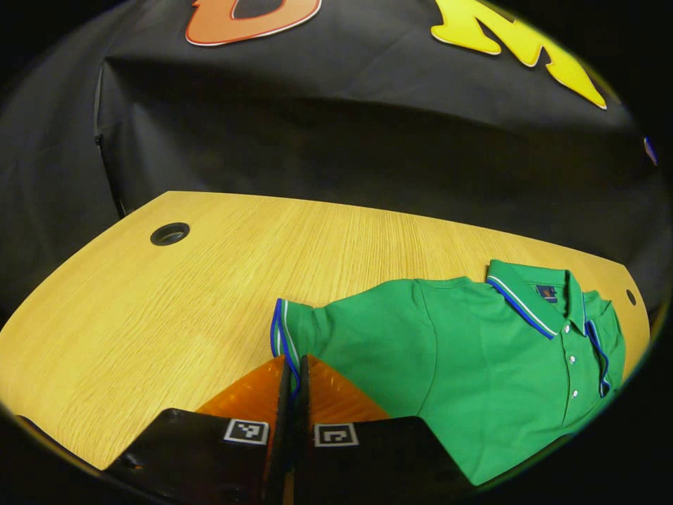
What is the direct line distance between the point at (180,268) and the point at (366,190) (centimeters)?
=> 26.6 centimeters.
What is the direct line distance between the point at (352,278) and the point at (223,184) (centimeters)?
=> 30.1 centimeters.
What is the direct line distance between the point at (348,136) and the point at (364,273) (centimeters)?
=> 20.8 centimeters.
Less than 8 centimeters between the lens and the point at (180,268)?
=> No.
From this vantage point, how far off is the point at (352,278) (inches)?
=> 7.4 inches.
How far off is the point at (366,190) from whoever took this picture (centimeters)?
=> 31.5 centimeters.
